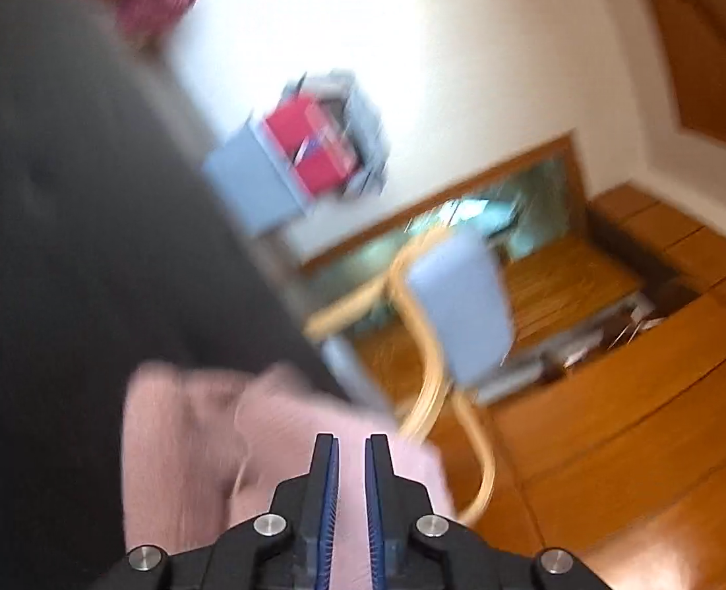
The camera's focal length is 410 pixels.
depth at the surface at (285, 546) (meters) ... 0.067
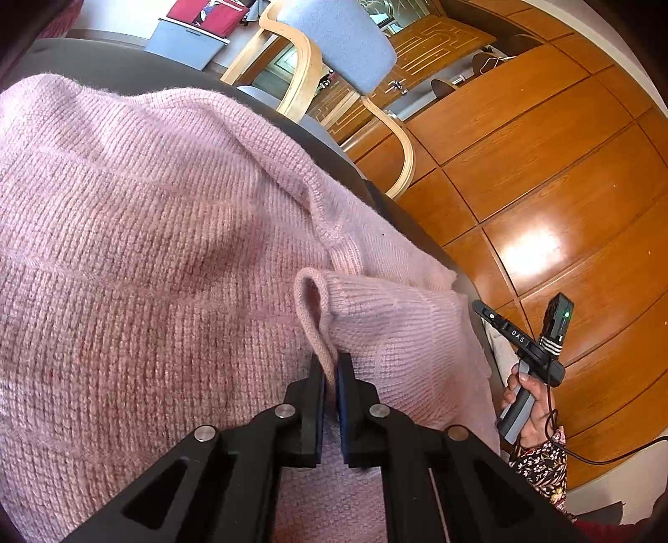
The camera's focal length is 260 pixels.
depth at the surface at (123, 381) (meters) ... 0.067
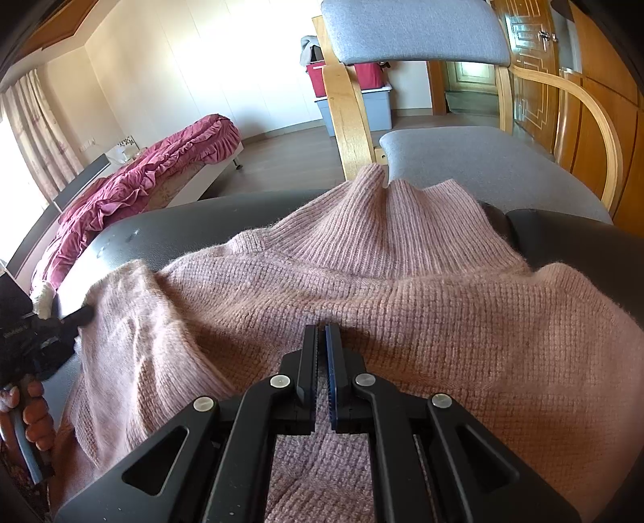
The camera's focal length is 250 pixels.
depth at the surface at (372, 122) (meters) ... 1.601
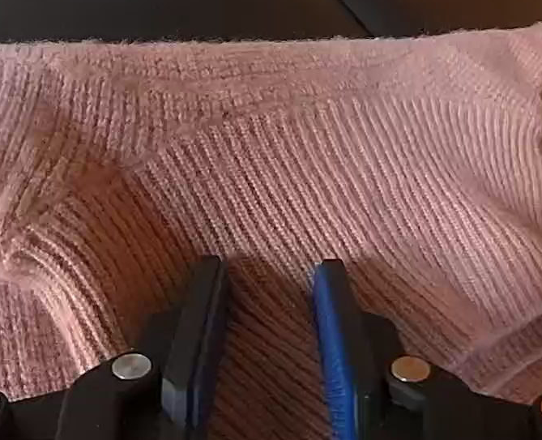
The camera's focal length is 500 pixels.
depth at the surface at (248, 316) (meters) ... 0.124
